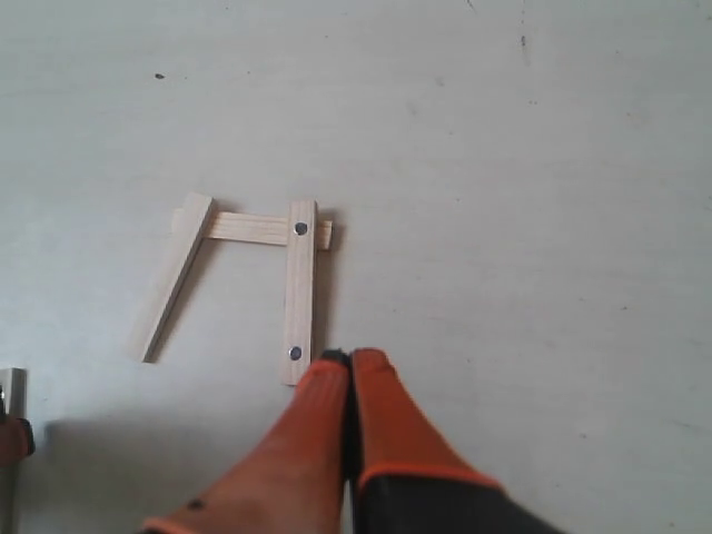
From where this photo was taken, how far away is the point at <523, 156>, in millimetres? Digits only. 337
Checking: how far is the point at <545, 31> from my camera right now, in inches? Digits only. 14
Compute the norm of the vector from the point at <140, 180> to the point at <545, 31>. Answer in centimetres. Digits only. 29
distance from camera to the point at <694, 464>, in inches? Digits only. 10
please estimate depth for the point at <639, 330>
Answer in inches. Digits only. 11
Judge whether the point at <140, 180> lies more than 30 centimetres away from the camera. yes
